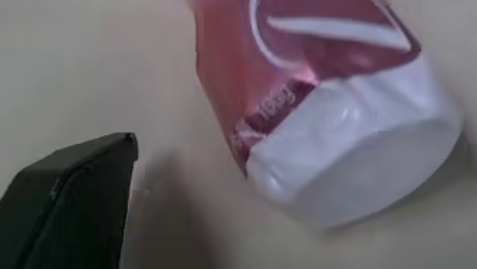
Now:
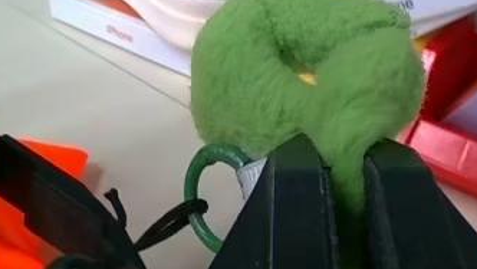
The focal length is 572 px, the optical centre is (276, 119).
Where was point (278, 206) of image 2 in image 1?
on the gripper
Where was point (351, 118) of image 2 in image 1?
moved
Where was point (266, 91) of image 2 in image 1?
moved
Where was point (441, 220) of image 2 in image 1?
on the gripper
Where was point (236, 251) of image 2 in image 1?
on the gripper
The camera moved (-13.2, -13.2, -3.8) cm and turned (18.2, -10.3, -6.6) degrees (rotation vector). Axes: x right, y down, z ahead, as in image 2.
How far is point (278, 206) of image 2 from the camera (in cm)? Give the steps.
Match in image 1: it moves with the camera, so can't triangulate
Estimated depth: about 7.2 cm
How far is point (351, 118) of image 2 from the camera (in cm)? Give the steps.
Match in image 1: it moved, so can't triangulate
Estimated depth: about 8.9 cm
